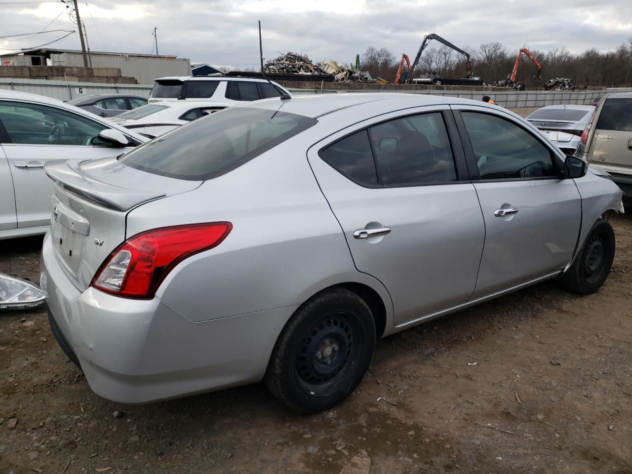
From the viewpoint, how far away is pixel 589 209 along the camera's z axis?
3980 millimetres

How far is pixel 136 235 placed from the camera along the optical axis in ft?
6.77

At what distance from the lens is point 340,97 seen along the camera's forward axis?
320 centimetres

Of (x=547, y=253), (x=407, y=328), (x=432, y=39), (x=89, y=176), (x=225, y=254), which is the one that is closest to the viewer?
(x=225, y=254)

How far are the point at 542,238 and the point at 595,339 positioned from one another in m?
0.86

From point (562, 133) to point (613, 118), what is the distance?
308 cm

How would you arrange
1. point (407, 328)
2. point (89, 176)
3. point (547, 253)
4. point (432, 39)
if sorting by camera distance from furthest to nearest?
point (432, 39) > point (547, 253) > point (407, 328) > point (89, 176)

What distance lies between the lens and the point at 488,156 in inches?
132

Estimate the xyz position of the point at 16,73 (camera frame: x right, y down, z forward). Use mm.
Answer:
(-13970, -7600, 23719)

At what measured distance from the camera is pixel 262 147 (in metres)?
2.53

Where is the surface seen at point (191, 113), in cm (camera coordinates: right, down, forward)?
(-219, -217, 898)

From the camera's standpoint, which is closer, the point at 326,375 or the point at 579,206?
the point at 326,375

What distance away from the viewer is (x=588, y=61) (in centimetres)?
7056

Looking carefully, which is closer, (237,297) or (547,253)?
(237,297)

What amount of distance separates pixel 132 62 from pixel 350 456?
4208 cm

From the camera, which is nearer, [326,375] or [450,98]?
[326,375]

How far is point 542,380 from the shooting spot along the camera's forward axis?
3133 mm

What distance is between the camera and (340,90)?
77.9ft

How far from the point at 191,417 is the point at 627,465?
7.12 ft

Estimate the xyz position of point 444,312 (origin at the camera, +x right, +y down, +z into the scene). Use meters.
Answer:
(0.82, 0.48, 3.24)

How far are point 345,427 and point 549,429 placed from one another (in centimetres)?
107

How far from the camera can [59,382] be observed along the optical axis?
9.67ft

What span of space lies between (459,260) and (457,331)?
900 mm
